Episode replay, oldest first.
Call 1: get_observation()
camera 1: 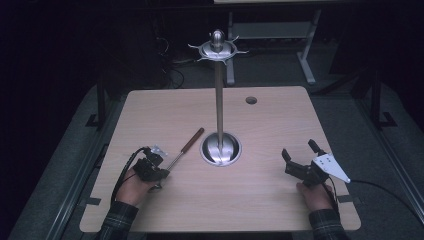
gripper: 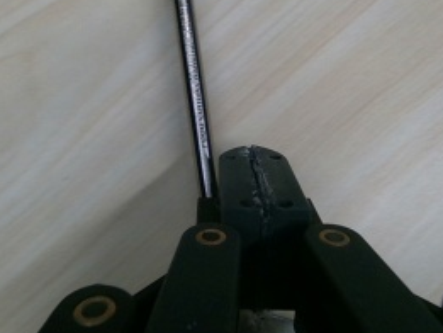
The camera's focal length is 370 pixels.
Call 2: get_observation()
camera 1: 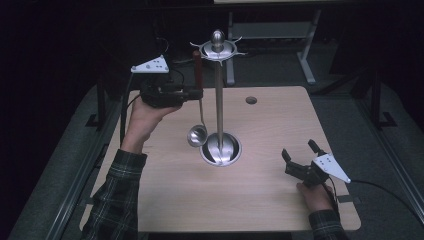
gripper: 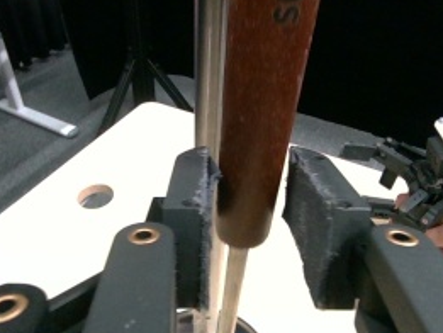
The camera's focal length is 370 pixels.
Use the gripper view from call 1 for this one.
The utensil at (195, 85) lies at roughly 12.0cm from the camera.
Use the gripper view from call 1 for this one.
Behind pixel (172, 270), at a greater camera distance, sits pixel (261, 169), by 2.9cm.
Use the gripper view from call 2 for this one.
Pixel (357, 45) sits 114.1cm from the camera.
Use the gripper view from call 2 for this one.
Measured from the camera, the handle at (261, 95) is 8.2cm away.
